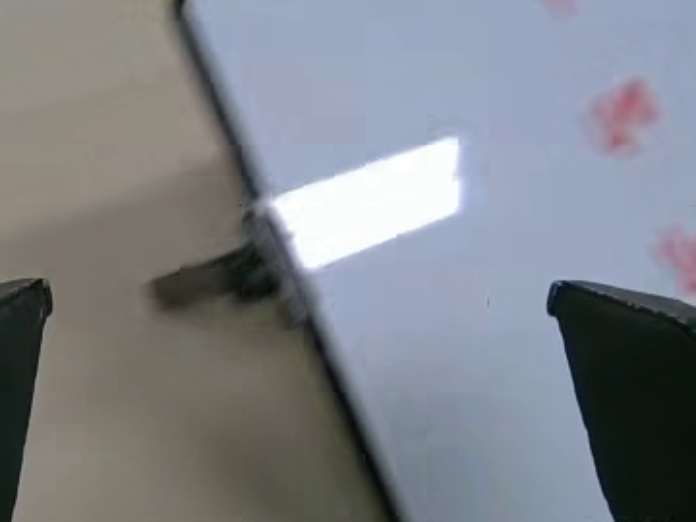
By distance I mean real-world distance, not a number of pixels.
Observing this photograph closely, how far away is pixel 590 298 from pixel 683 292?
0.176 meters

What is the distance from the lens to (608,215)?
0.257 metres

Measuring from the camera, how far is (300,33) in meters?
0.230

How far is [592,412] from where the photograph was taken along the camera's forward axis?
100 millimetres

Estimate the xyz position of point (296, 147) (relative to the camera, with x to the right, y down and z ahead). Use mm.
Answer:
(-15, -32, 218)

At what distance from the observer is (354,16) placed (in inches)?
9.45

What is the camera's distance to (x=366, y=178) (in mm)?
224

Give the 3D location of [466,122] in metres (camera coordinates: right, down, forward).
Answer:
(0.036, -0.043, 0.244)

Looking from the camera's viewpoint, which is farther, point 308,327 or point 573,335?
point 308,327

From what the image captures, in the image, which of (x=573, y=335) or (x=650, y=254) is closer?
(x=573, y=335)

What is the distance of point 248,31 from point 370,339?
0.317ft

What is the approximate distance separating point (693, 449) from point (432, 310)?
14.0 cm

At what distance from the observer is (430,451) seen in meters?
0.205

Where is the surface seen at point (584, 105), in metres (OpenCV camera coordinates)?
(0.078, -0.052, 0.267)

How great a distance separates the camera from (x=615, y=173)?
0.864 feet

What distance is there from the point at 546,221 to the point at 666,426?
167 millimetres

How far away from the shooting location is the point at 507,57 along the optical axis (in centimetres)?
25.9

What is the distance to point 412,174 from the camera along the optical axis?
0.231 m

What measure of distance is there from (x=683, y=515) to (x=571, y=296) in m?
0.033

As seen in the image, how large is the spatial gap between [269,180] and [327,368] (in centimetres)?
5.4

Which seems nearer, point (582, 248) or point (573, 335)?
point (573, 335)
